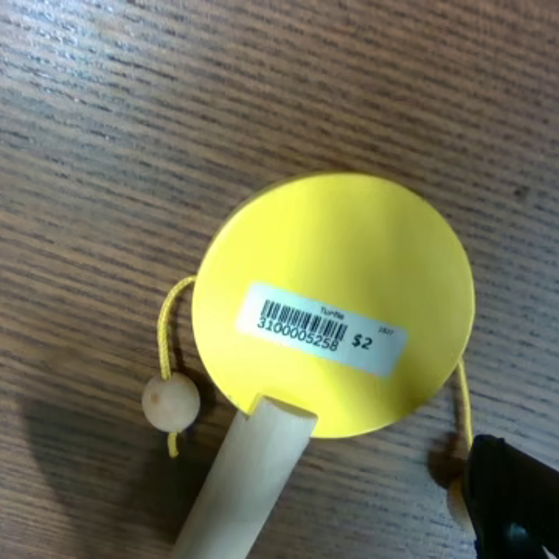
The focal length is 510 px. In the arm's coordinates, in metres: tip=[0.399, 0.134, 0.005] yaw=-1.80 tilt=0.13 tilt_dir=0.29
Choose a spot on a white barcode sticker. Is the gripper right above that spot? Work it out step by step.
White barcode sticker: at (289, 319)
Going straight down, the gripper lands at: (223, 447)
Error right in the picture ≈ 0.011 m
Error up in the picture ≈ 0.027 m
Picture right, in the arm's axes = (cos(yaw), sin(yaw)) = (cos(-1.80), sin(-1.80)) = (-0.227, -0.974)
Picture up, in the arm's axes = (-sin(yaw), cos(yaw)) = (0.974, -0.227)
Move = error right × picture right + error up × picture up = 0.011 × (-0.227, -0.974) + 0.027 × (0.974, -0.227) = (0.024, -0.017) m
Goal = tip + move = (0.399, 0.134) + (0.024, -0.017) = (0.423, 0.117) m
Length of the move = √(0.024² + (-0.017)²) = 0.029 m
Lined up (within 0.02 m)? 0.029 ≥ 0.02, so no
